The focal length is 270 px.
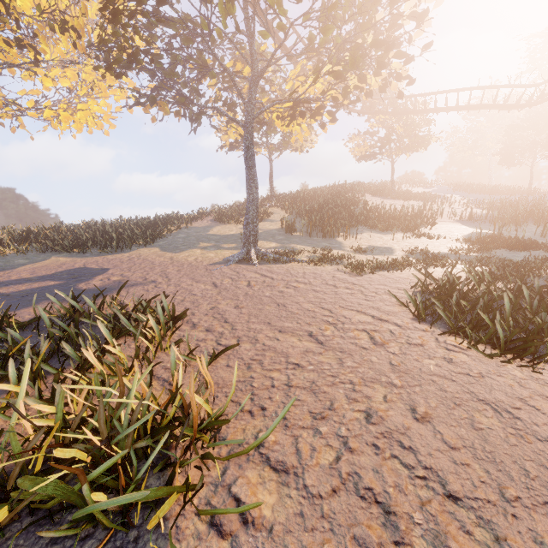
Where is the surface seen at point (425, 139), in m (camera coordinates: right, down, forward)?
(15.75, -13.97, 28.39)

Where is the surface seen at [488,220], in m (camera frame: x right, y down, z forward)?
(16.67, -4.16, 21.30)

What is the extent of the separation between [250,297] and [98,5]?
18.1 metres

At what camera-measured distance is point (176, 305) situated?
790 centimetres

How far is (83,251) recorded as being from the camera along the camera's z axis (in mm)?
14719

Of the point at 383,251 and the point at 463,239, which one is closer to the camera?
the point at 383,251

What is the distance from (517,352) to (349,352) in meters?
2.91

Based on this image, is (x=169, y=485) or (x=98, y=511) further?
(x=169, y=485)

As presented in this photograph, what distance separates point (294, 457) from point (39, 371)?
13.1 feet

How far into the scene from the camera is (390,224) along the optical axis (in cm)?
2036

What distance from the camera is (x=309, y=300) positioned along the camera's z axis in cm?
812

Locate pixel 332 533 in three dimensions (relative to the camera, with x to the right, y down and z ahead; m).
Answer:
(0.53, 2.35, 2.47)

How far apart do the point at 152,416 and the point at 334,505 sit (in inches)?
85.9

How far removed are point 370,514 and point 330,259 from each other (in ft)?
36.4

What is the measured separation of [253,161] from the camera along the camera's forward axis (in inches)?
533

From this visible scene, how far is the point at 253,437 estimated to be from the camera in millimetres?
3371

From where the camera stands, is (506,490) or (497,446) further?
(497,446)

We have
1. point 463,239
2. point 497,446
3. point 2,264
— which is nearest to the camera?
point 497,446

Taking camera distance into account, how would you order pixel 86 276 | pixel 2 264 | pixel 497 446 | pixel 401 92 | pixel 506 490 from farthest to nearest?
pixel 401 92 > pixel 2 264 > pixel 86 276 > pixel 497 446 > pixel 506 490

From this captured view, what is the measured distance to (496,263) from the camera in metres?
11.8

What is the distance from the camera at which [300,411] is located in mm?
3787

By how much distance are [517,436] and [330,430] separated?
93.6 inches

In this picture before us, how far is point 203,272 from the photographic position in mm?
11328
